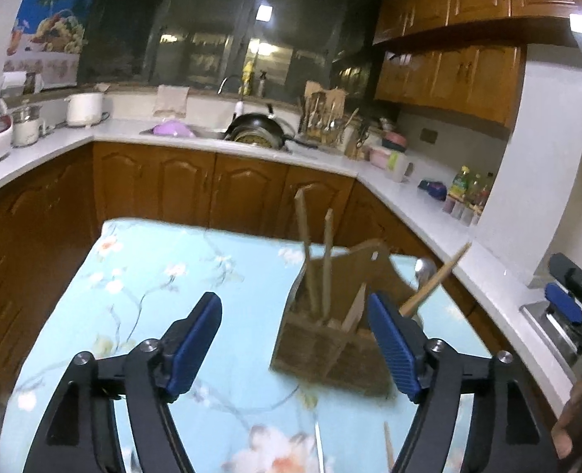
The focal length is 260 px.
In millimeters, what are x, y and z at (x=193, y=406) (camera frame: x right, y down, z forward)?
(-110, 192, 226)

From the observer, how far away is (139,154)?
3.468ft

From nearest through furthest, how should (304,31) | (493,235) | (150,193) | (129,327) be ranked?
(129,327) < (493,235) < (150,193) < (304,31)

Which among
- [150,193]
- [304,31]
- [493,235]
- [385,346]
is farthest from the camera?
[304,31]

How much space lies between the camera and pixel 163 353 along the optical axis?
2.86 inches

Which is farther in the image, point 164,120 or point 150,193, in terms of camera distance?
point 164,120

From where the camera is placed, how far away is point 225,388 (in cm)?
26.0

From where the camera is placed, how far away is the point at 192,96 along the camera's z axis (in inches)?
55.68

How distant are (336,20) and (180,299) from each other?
2.060 m

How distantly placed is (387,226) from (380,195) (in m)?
0.151

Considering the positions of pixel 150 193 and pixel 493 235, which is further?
pixel 150 193

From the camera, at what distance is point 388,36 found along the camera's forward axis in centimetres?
121.6

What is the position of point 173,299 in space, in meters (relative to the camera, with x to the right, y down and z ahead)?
(-0.181, 0.099, 0.359)

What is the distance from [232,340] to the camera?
0.326 meters

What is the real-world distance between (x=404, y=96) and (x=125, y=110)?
1864mm

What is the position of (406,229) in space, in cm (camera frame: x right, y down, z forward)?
(40.7, -2.2, 83.6)

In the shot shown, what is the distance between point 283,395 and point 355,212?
108.3cm

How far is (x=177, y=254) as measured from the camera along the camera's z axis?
0.453 meters

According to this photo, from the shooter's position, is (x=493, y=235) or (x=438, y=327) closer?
(x=438, y=327)

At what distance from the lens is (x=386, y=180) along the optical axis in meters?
1.278

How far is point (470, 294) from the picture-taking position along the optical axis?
52.6 cm

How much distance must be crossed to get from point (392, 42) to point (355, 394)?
1.843m

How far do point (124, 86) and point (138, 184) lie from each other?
888mm
